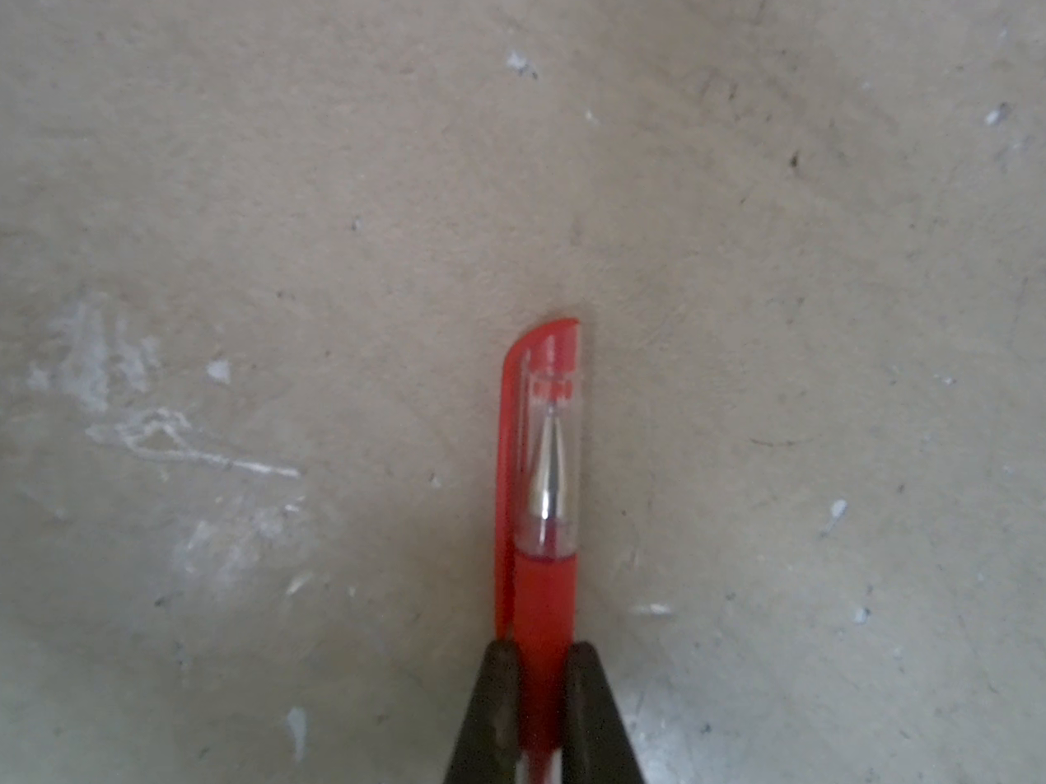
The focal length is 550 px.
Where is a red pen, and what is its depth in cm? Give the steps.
Pixel: (539, 413)
Edge pixels: (496, 590), (575, 591)
Span in the image = sqrt((575 - 496)^2 + (591 - 590)^2) = 79 px
Real span ≈ 1.4 cm
Distance from the camera = focal length * real span / span in the image = 550 * 1.4 / 79 = 9.7 cm
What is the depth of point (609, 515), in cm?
9.8
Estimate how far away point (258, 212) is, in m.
0.09
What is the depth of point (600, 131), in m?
0.10
